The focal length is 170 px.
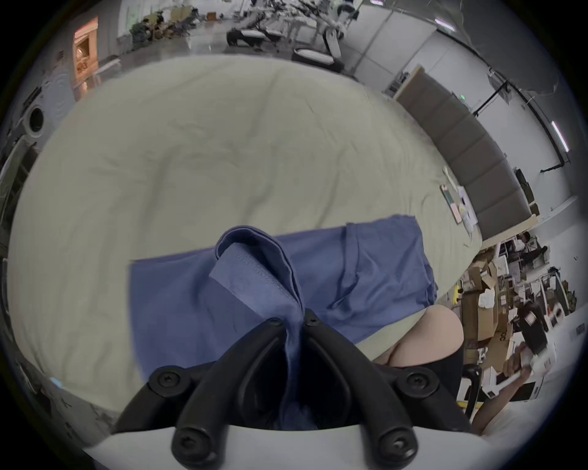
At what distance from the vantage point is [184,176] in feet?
0.932

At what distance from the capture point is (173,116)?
0.306 metres

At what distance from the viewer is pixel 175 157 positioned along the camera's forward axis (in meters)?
0.280

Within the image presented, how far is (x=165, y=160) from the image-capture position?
0.256 m

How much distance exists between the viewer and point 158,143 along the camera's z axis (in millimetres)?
250

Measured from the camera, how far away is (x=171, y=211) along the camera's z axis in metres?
0.234

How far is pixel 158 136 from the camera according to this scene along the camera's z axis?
0.825ft
